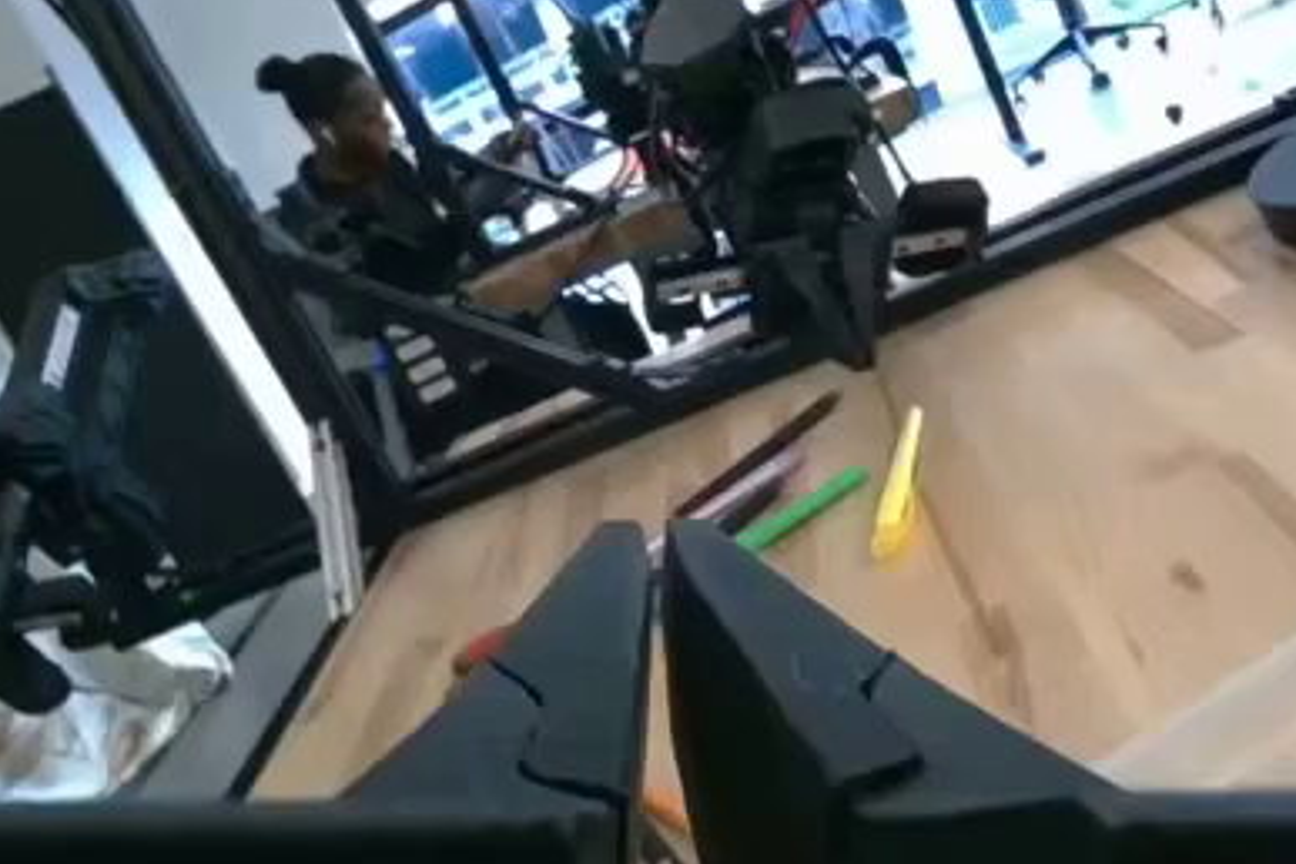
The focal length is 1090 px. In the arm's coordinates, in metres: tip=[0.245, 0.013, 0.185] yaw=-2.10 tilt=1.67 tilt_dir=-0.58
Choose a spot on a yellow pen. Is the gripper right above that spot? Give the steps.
Yellow pen: at (899, 497)
Going straight down, the gripper lands: below the image
Gap right in the image ≈ 0.067 m
Gap up in the image ≈ 0.394 m
Image right, in the arm's axes = (cos(yaw), sin(yaw)) = (cos(-2.10), sin(-2.10)) = (-0.505, -0.863)
Image up, in the arm's axes = (-sin(yaw), cos(yaw)) = (0.863, -0.505)
Move = gap right × image right + gap up × image up = 0.067 × (-0.505, -0.863) + 0.394 × (0.863, -0.505) = (0.306, -0.257) m
New position = tip + move = (0.245, 0.013) + (0.306, -0.257) = (0.551, -0.244) m
Length of the move = √(0.306² + (-0.257)²) = 0.400 m
Lined up (within 0.02 m)? 0.400 ≥ 0.02, so no
